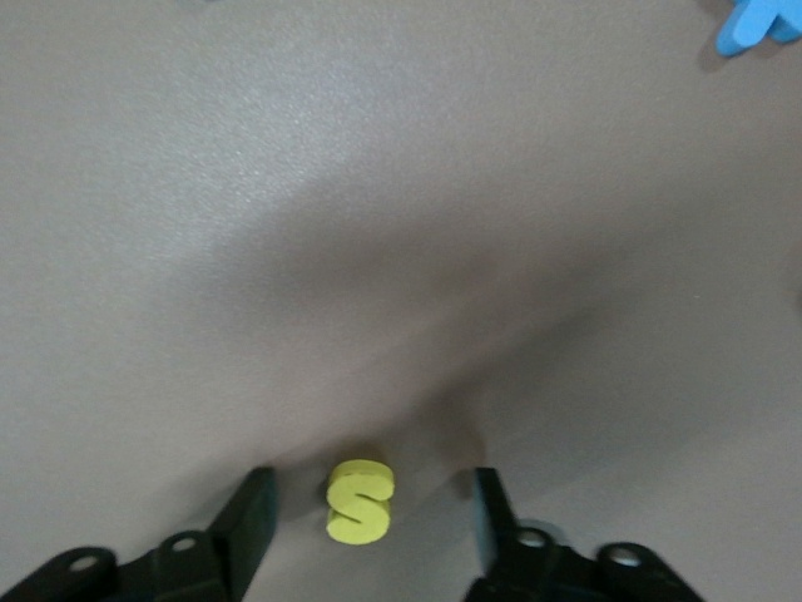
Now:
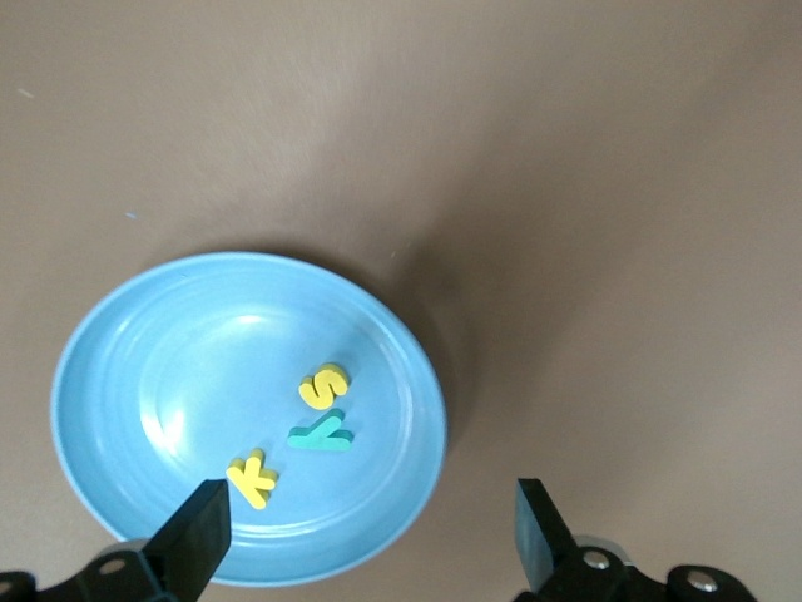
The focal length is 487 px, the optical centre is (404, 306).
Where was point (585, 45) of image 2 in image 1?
[172, 95]
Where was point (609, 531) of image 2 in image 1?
out of view
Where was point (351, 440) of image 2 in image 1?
out of view
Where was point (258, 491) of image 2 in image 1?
out of view
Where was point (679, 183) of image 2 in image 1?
[290, 387]
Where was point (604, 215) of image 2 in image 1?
[145, 388]
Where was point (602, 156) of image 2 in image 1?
[161, 289]
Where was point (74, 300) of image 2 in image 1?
out of view
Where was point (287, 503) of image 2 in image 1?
out of view
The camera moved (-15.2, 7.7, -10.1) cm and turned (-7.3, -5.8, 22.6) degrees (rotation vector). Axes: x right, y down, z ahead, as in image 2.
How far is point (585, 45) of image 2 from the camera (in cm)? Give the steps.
Match in image 1: (172, 95)
Lens distortion: small
Corrected for the turn = (172, 95) rotated by (7.3, 5.8, -22.6) degrees = (145, 130)
Shift in x = 145 - 585 = -440 px
Pixels from centre = 145 - 404 = -259 px
Depth = (focal length · move right - pixels from centre · move ahead) / shift = (487 · (-15.2) - (-259) · (-10.1)) / (-440) = (-7402.4 - 2615.9) / (-440) = -10018.3 / (-440) = 22.8 cm
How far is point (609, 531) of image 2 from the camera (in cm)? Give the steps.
Match in image 1: out of view, so can't triangulate
Estimated depth ≈ 30.9 cm
